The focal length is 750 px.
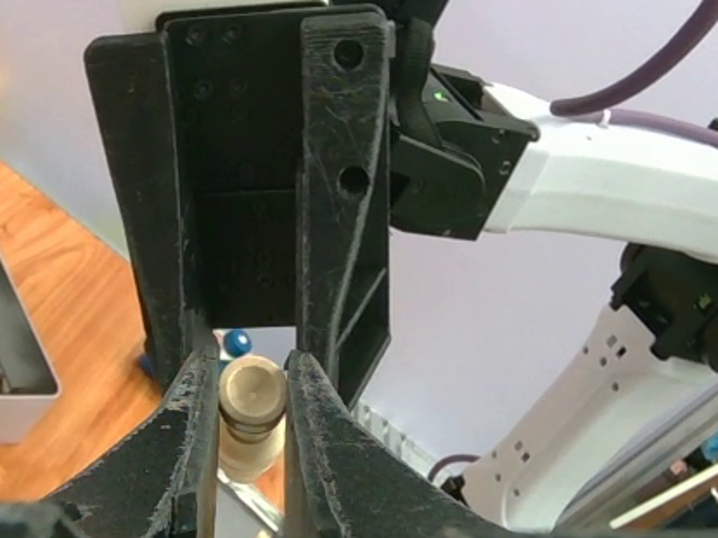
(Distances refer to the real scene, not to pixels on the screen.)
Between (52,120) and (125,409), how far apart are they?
0.39 m

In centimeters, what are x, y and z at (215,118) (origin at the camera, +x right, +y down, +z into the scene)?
(-4.1, -4.2, 20.8)

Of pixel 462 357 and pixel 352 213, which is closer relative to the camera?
pixel 352 213

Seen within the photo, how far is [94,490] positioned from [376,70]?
0.466 ft

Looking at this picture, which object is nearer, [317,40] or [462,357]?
[317,40]

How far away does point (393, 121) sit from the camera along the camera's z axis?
0.30m

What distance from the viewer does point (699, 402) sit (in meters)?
0.80

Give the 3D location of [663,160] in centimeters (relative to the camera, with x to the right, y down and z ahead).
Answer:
(15.0, -5.4, 39.5)

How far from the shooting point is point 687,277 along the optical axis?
479 millimetres

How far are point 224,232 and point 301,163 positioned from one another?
3.4 cm

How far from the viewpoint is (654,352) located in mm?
491

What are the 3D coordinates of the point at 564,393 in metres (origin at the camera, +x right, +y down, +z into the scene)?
(0.141, 0.087, 0.542)

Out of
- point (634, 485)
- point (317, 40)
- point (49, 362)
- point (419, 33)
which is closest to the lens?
point (317, 40)

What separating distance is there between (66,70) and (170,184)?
2.268 feet

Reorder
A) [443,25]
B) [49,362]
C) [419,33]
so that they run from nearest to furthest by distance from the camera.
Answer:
[419,33] < [49,362] < [443,25]

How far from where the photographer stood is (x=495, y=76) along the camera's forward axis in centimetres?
76.9

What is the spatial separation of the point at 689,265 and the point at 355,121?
0.35 m

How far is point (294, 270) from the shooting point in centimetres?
22.7

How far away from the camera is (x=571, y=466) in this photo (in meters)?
0.54

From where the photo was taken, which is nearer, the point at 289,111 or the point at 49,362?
the point at 289,111

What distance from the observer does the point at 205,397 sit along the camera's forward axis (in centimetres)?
11.4

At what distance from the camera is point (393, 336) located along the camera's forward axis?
0.91 metres

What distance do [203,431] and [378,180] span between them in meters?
0.13
